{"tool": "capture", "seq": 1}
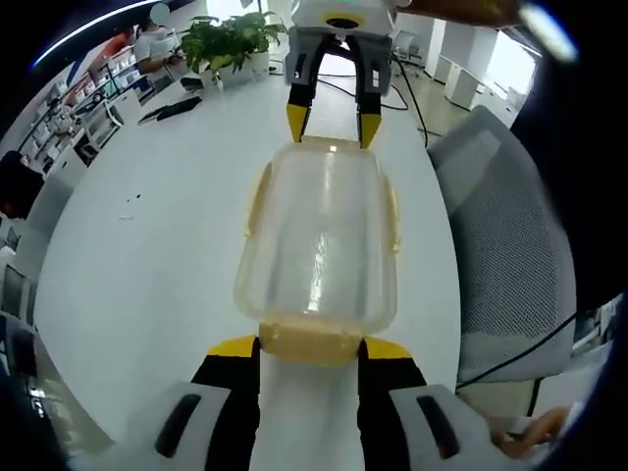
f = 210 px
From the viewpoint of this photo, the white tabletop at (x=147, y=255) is 10.0 inches away.
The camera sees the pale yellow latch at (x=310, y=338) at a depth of 4.3 inches.
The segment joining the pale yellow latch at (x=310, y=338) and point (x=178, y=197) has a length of 13.0 inches.
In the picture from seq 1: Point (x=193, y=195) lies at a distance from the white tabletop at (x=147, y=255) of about 5.0 inches.
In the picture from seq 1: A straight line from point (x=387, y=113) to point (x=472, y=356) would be 21.4 inches long.
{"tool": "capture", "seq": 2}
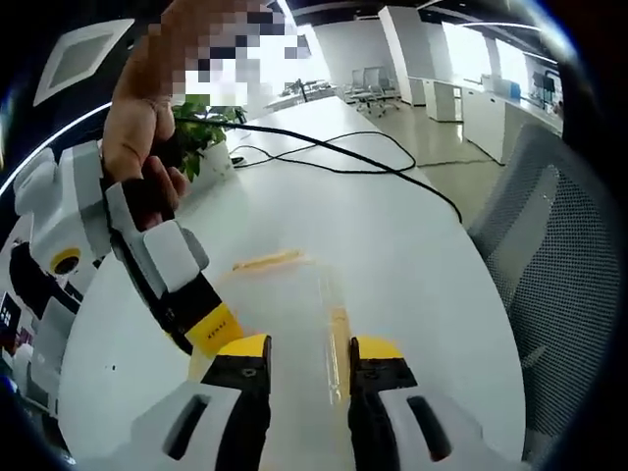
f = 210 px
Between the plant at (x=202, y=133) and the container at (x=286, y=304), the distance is 20.3 inches.
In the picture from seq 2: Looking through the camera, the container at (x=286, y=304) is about 8.8 inches away.
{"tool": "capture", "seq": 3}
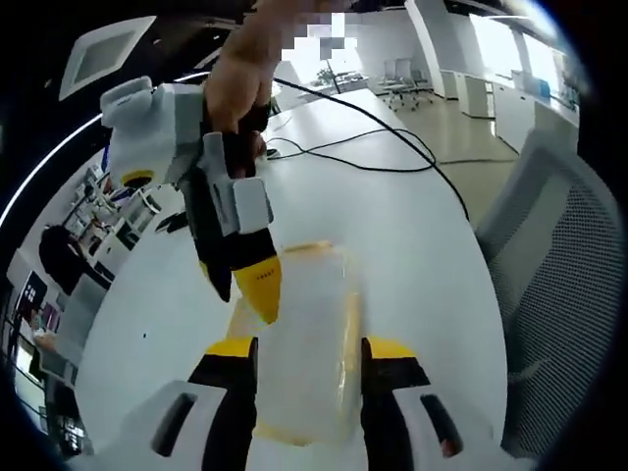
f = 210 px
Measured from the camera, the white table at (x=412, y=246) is 9.8 inches away.
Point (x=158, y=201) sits 100.3 inches from the camera.
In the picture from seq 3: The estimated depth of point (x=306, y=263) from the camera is 11.7 inches.
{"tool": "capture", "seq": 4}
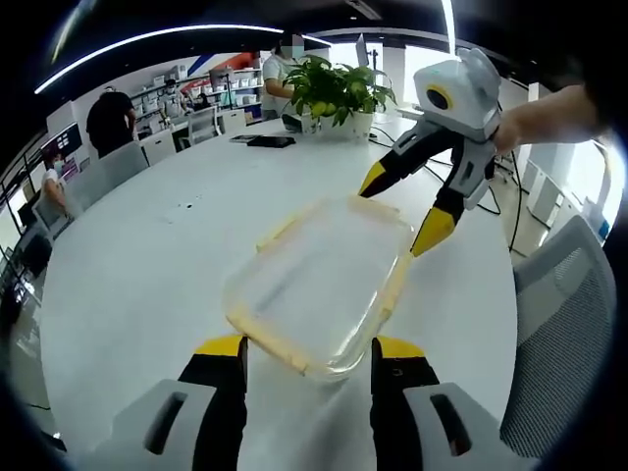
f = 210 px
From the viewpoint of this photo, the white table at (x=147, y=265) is 9.6 inches away.
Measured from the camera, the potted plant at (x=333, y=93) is 21.4 inches away.
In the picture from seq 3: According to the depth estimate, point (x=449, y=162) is 64.8 inches from the camera.
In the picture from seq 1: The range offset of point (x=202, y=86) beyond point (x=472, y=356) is 15.0 inches.
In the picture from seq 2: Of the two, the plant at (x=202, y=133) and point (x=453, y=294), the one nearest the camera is point (x=453, y=294).
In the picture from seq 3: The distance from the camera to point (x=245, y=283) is 4.7 inches.
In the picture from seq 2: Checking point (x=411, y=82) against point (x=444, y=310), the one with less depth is point (x=444, y=310).
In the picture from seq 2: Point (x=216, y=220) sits 16.0 inches from the camera.
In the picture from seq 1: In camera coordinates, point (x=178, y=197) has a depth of 12.0 inches.
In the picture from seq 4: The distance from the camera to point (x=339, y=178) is 16.7 inches.
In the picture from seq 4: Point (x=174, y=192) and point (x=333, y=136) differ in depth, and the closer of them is point (x=174, y=192).
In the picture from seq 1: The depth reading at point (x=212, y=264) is 9.8 inches.
